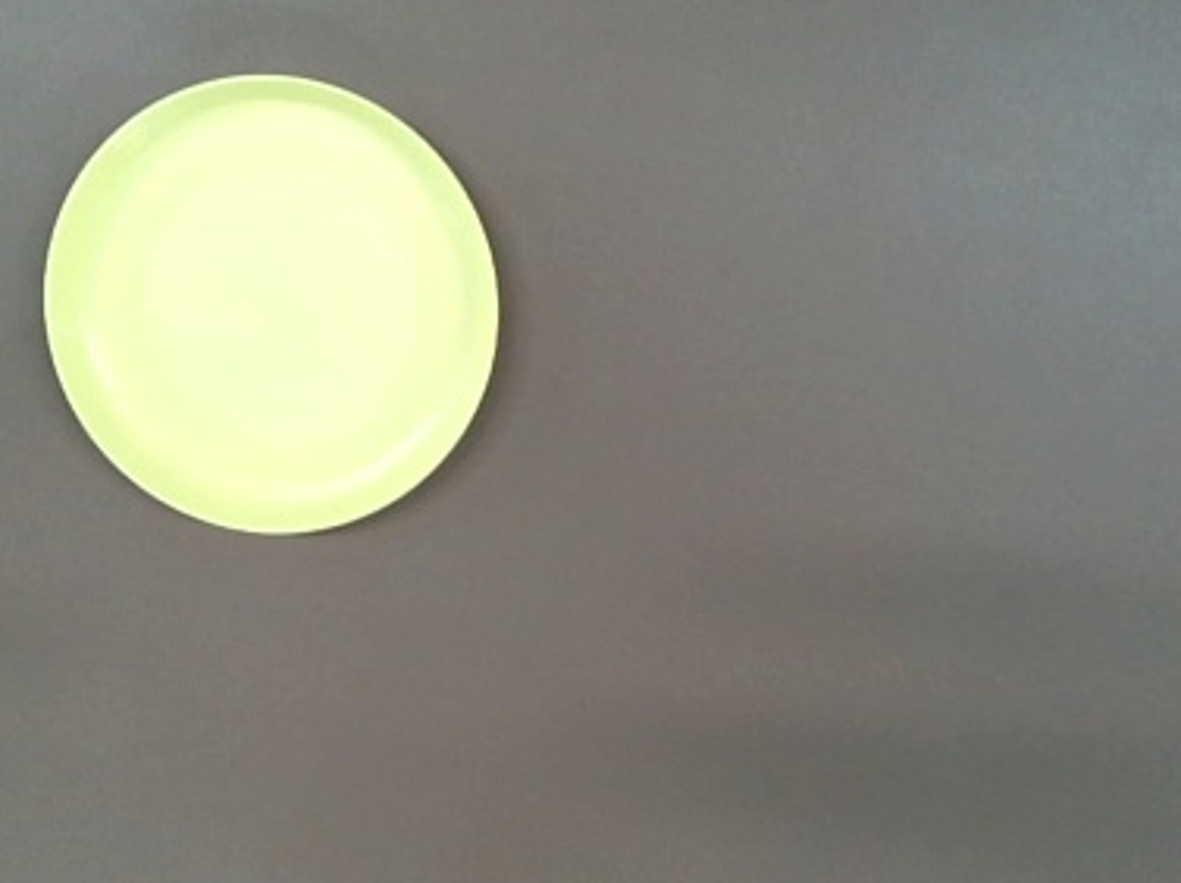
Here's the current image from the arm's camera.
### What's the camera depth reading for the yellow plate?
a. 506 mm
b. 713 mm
a. 506 mm

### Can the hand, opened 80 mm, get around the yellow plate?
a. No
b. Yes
a. No

